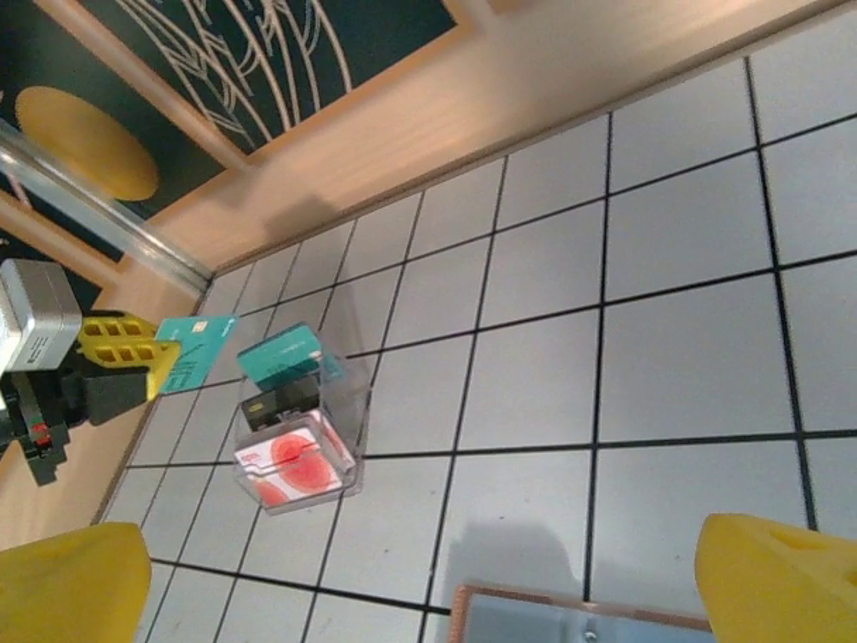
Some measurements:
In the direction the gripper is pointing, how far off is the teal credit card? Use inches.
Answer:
10.7 inches
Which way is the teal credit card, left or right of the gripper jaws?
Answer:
left
